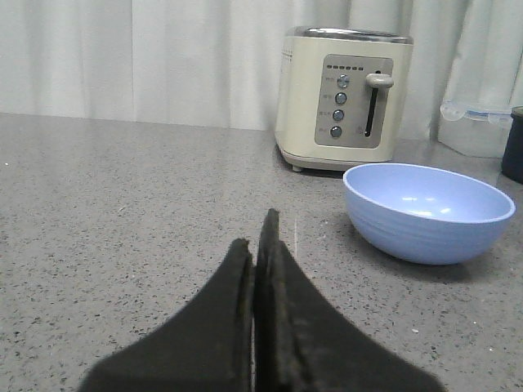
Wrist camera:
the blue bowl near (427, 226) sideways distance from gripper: 11.9 cm right
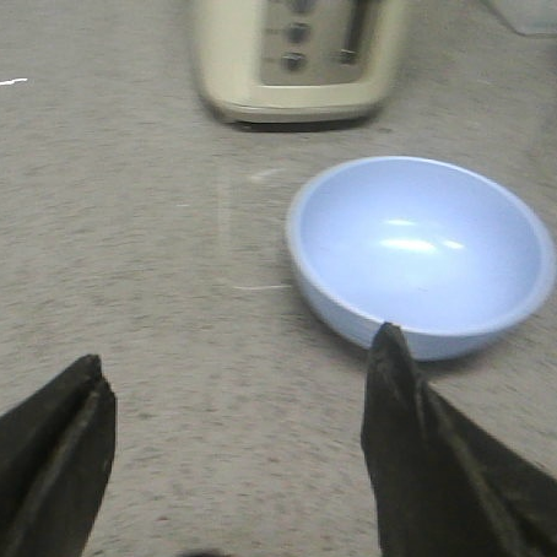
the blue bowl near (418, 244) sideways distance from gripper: 10.5 cm right
